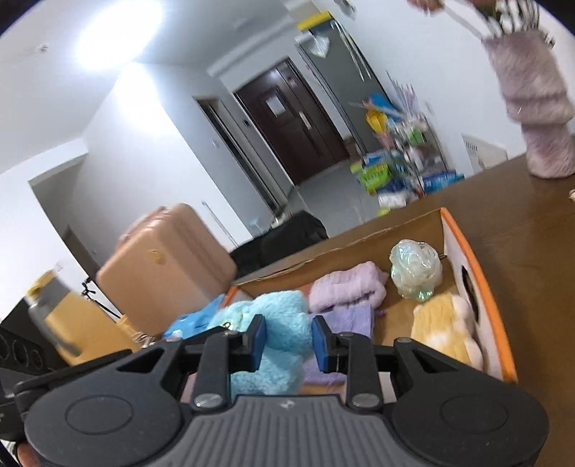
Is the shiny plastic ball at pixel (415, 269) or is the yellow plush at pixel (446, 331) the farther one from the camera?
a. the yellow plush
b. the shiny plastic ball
b
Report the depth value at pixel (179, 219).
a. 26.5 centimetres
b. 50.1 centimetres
b
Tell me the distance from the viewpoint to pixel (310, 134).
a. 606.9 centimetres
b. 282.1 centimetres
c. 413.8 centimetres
c
